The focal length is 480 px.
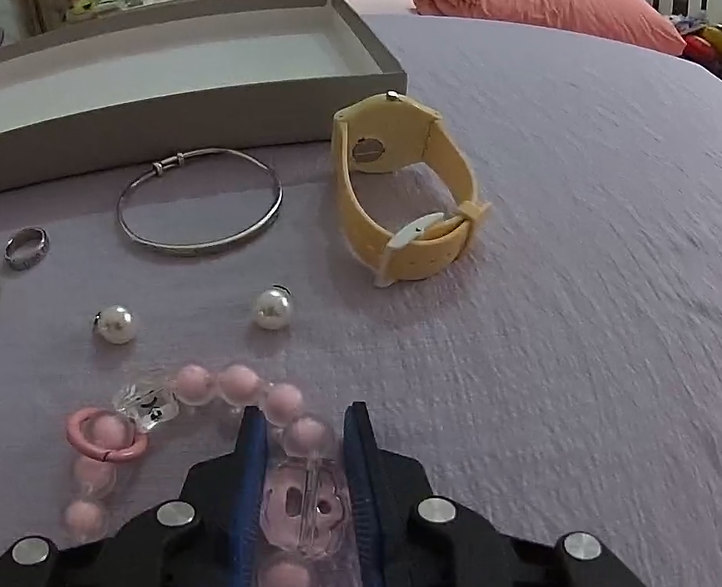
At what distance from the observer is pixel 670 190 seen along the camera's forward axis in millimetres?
229

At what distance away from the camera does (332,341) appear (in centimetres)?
14.9

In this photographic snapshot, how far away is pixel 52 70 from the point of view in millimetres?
309

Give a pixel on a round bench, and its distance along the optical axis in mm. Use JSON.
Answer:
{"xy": [619, 279], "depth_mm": 177}

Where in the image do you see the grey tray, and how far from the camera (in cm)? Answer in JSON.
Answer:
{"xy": [150, 122], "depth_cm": 19.5}

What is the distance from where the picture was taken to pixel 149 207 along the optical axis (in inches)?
7.50

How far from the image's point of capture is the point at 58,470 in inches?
4.37

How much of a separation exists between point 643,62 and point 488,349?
0.449 meters

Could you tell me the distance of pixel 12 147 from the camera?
180mm

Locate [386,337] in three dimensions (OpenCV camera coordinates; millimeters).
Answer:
(8, 14, 152)

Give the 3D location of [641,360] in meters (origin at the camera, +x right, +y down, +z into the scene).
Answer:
(0.101, 0.023, 0.150)

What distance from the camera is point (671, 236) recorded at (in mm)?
200

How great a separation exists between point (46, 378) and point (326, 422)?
9.2cm

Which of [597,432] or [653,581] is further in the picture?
[597,432]

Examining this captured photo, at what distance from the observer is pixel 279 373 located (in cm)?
14.0

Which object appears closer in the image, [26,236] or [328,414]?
[328,414]

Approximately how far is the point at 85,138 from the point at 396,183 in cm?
14.6

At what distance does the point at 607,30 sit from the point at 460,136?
116.3 centimetres

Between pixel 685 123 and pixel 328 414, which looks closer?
pixel 328 414

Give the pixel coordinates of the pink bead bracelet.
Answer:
(228, 386)
